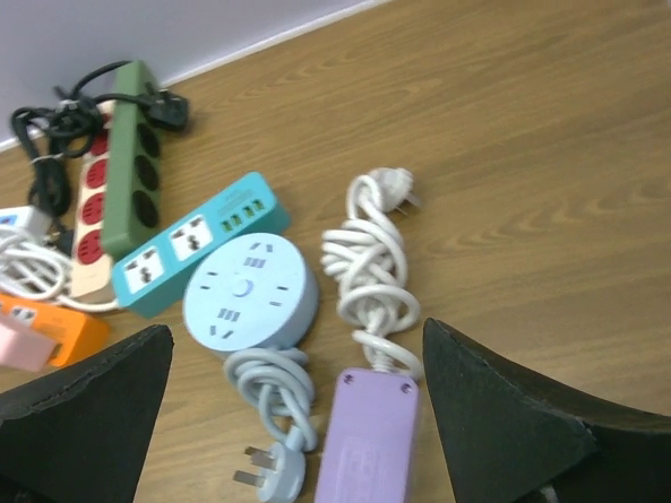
Operator: If the purple strip at column 366, row 465 started tipping sideways toward the teal strip at column 198, row 243, which side of the purple strip at column 366, row 465, right or left as the camera sees it, would need a brace?
Robot: Left
Operator: If the wrist rolled 180 degrees so the camera is upside down, would the round light-blue socket hub at column 250, row 292 show up to the left or right of the purple strip at column 366, row 465?
Robot: Right
Operator: If this photo were mirrored side-to-side, on which side of centre would the teal strip at column 198, row 243 be: left or right?
Robot: Right
